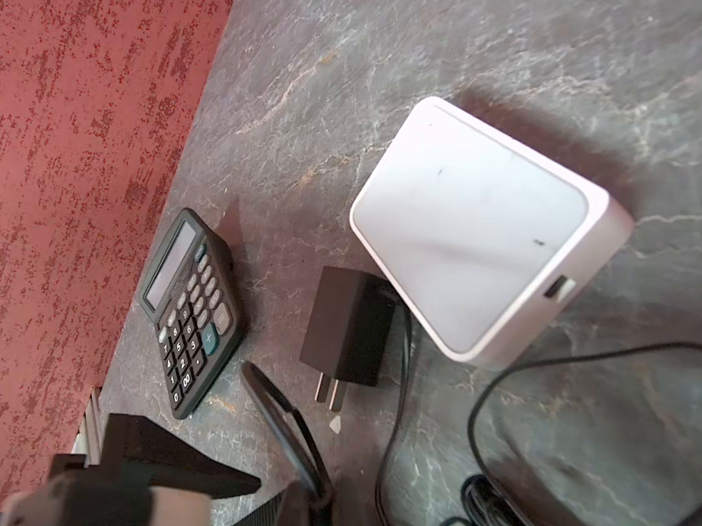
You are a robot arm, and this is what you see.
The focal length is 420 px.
**From this photo, how wide is the power adapter? Answer in inches.**
1.6

**In this picture, how far from the camera is the white box? Answer in inches.**
6.0

**the depth at the power adapter? Answer in inches.**
7.6

**please estimate depth for the calculator
Answer in inches.**
14.3

